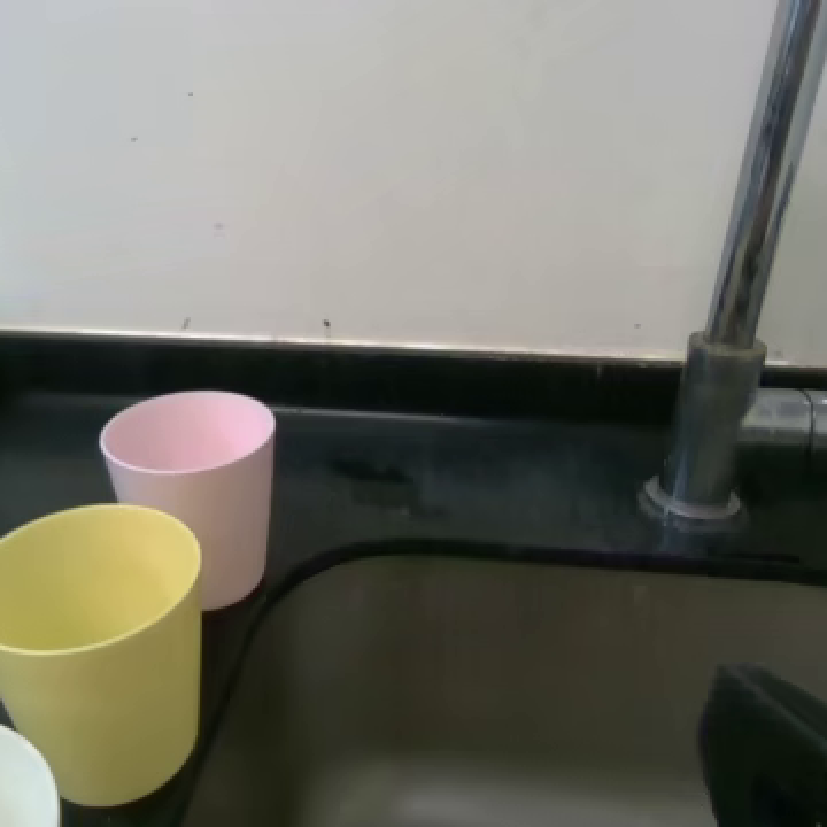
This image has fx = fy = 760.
Going to the pink cup at (x=196, y=492) after the white cup at (x=1, y=784), would the gripper head right or left? Answer in JSON.
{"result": "right"}
Once the image is turned upside down by a half-turn rotation, is the pink cup at (x=196, y=492) on the left or right of the white cup at (x=1, y=784)? Answer in JSON.
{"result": "left"}
If this photo were rotated 180 degrees, which side of the yellow cup at (x=83, y=651) would the tap be on: right or left? Answer in JSON.
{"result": "left"}
If we want the yellow cup at (x=83, y=651) and the tap less likely to touch, which way should the yellow cup at (x=83, y=651) be nudged sideways in the picture, right or left? Answer in JSON.
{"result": "left"}
Leaving out the nearer of the tap and the yellow cup at (x=83, y=651) to the camera, is the yellow cup at (x=83, y=651) the one left? Answer in JSON.
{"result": "no"}
If a sonar at the camera pinged, whose echo would come back first, the tap or the white cup at (x=1, y=784)? Answer in JSON.
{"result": "the white cup"}
